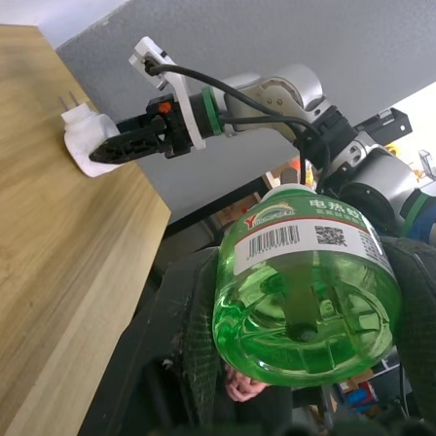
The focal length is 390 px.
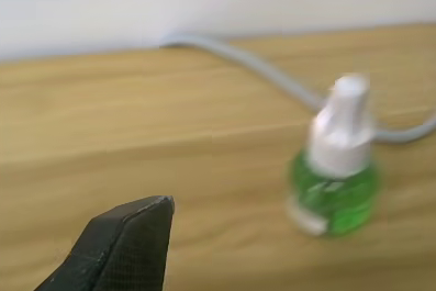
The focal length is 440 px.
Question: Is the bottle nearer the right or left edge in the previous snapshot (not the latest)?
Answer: right

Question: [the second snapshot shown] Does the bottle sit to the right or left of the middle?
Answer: right

